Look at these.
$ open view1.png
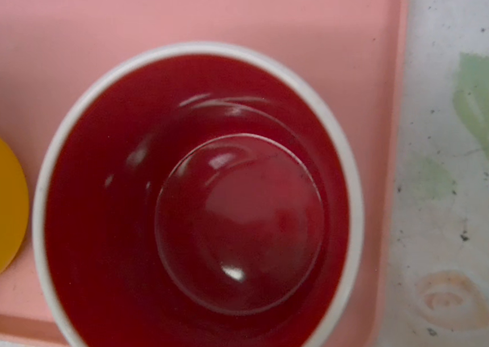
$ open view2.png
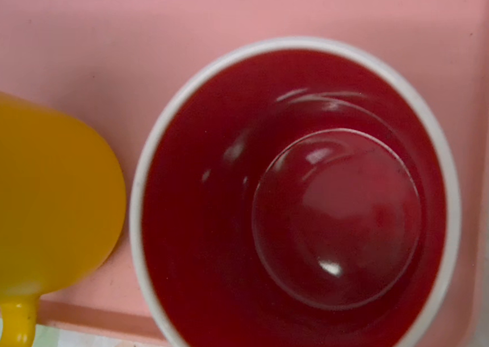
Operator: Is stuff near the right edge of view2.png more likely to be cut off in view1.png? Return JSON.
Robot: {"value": "no"}
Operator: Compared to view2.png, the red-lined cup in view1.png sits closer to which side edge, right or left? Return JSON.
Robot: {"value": "left"}
